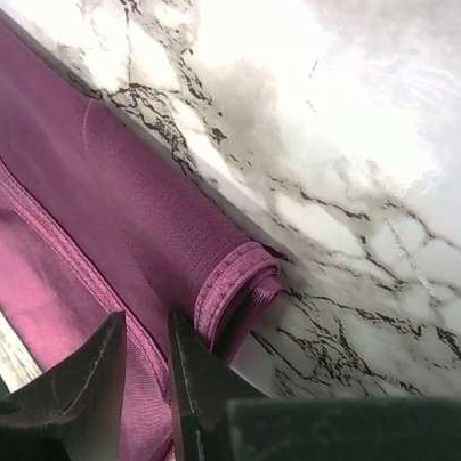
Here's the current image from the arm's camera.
[request] Please report the distance between the lens and the cloth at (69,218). Use inches. Answer in JSON.
[reply] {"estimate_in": 7.1}
[request] Left or right: where is the cloth relative to the jaws? Answer in JSON.
[reply] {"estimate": "left"}
